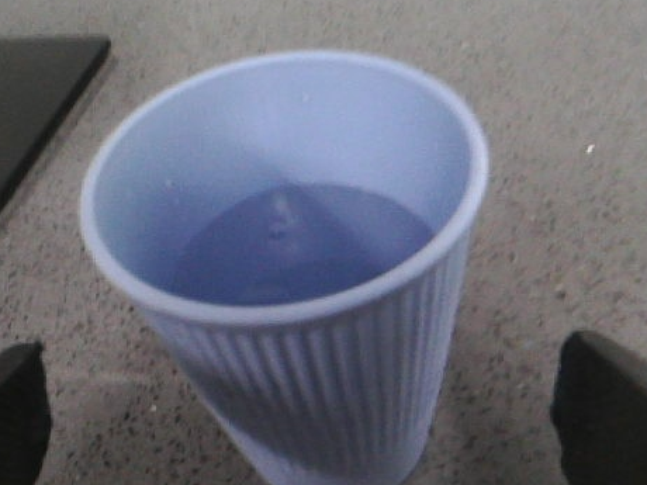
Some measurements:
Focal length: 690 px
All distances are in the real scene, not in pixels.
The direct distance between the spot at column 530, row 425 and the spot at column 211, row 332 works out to 12.9 cm.
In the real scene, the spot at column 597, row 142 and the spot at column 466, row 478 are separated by 16.7 cm, point to point.
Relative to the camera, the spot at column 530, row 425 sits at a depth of 21.4 cm.
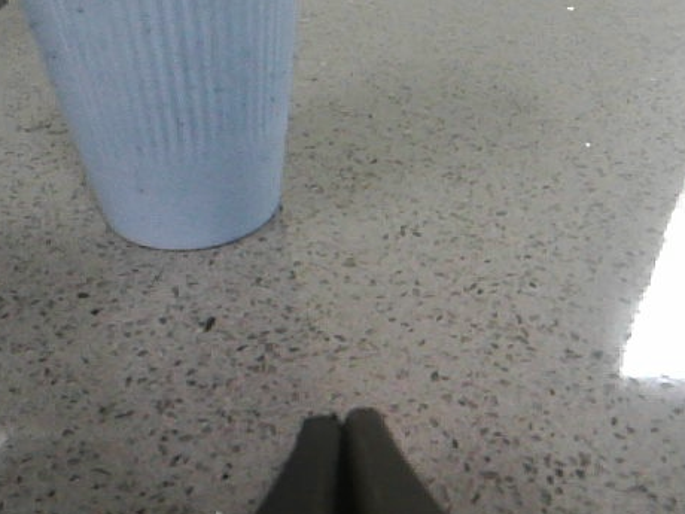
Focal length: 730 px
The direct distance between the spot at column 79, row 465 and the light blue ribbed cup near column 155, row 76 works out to 9.2 cm.
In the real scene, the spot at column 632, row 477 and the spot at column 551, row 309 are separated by 5.6 cm, point to point.
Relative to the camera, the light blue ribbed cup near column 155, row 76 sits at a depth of 18.0 cm.
